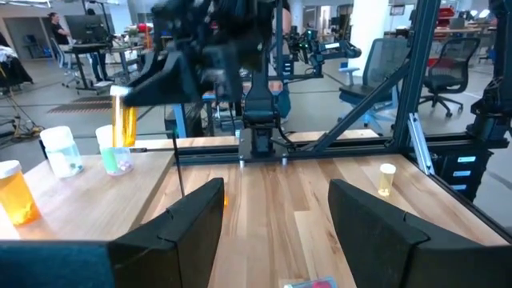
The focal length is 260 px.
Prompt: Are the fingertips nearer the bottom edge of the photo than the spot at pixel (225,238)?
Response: No.

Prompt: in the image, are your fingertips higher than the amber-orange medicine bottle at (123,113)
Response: No.

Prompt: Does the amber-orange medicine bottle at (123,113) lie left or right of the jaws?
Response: Left.

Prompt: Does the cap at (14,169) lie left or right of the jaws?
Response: Left.

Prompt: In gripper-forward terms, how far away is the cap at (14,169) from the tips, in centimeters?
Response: 12.9 centimeters along the approach axis.

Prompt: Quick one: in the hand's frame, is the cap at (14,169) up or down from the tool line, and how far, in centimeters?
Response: Move the gripper 5.1 centimeters down.

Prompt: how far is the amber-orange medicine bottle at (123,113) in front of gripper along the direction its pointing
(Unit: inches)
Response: Roughly 6.5 inches ahead of the tips.

